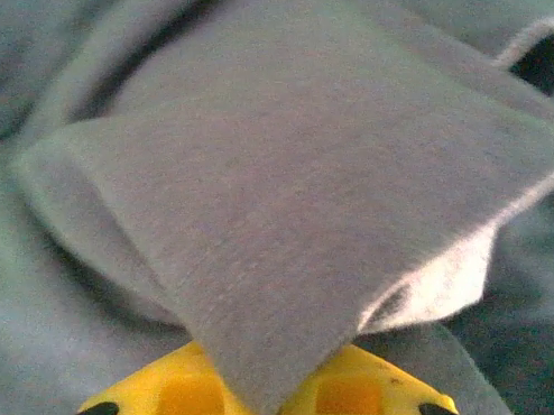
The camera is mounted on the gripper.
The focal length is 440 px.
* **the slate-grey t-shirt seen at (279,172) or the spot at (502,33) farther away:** The spot at (502,33).
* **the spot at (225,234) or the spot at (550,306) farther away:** The spot at (550,306).
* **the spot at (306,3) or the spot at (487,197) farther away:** The spot at (306,3).
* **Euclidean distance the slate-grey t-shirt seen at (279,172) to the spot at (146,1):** 10.3 cm.
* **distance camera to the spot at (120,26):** 15.7 cm.
